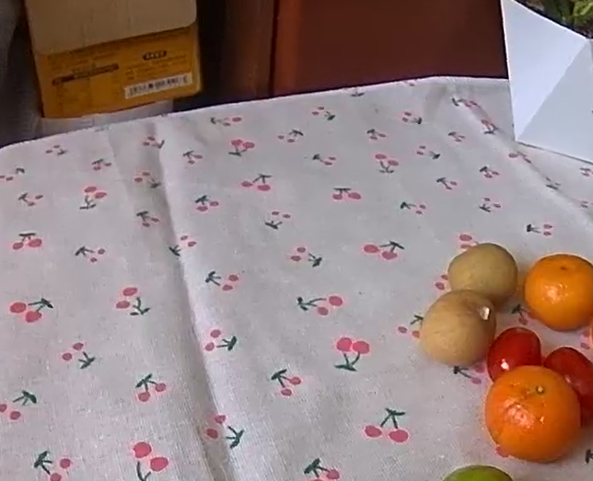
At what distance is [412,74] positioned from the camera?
1.423 ft

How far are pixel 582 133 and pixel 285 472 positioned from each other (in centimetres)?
27.6

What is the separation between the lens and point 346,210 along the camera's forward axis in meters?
0.33

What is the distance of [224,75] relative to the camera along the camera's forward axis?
0.51 metres

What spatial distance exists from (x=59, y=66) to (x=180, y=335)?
330 mm

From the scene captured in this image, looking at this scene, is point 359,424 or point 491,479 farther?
point 359,424

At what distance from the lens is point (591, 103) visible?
14.07 inches

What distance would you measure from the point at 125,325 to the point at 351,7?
23.5 cm

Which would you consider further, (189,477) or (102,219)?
(102,219)

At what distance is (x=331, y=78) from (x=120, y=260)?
0.20 meters

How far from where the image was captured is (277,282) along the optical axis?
284mm

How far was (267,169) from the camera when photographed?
0.35 meters

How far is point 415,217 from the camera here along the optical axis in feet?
1.08

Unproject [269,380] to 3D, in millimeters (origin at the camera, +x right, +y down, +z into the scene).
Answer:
(-10, 49, 240)

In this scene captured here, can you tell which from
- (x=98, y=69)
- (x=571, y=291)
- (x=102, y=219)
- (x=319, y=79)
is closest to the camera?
(x=571, y=291)

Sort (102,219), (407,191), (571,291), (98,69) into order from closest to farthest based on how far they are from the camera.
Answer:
1. (571,291)
2. (102,219)
3. (407,191)
4. (98,69)

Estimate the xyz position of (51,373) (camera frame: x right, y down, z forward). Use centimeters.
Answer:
(-9.1, 4.5, 23.8)

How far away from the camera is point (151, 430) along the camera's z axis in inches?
8.63

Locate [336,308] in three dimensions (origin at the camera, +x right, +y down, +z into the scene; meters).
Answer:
(0.016, 0.027, 0.274)

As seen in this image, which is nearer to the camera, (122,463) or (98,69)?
(122,463)

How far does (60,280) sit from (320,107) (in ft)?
0.65

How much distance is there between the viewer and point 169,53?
52.9 centimetres

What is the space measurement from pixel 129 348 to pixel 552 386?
0.15 metres
